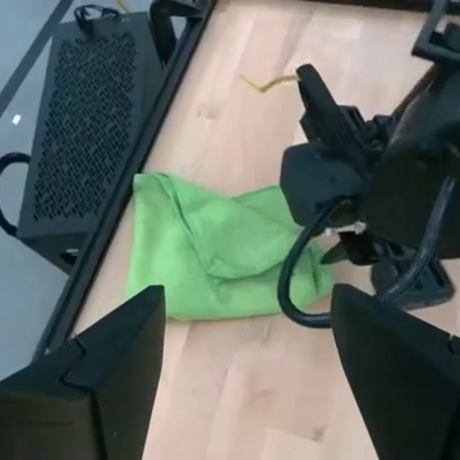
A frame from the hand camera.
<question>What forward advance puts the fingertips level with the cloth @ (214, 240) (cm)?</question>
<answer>28.1 centimeters</answer>
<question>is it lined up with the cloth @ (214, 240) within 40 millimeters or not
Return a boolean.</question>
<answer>False</answer>
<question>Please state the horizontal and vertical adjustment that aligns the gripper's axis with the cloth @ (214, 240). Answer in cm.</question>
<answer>Left: 1.0 centimeters / down: 8.9 centimeters</answer>
